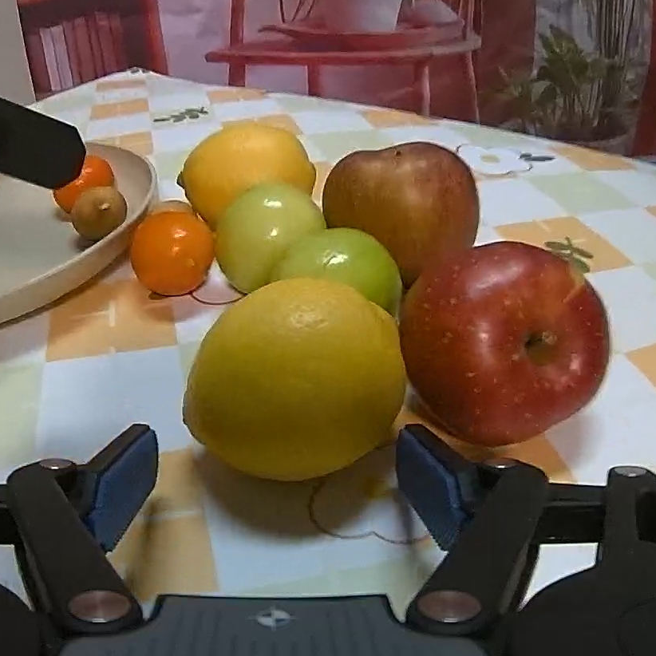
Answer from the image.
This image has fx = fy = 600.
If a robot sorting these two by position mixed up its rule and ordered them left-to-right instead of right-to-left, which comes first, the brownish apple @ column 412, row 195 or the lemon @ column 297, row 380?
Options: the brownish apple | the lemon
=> the lemon
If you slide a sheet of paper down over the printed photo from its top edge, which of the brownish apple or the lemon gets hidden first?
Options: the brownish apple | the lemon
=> the brownish apple
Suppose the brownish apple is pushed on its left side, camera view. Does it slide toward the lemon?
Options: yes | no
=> no
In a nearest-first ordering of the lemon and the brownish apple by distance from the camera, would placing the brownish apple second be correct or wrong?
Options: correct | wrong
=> correct
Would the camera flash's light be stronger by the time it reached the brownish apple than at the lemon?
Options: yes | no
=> no
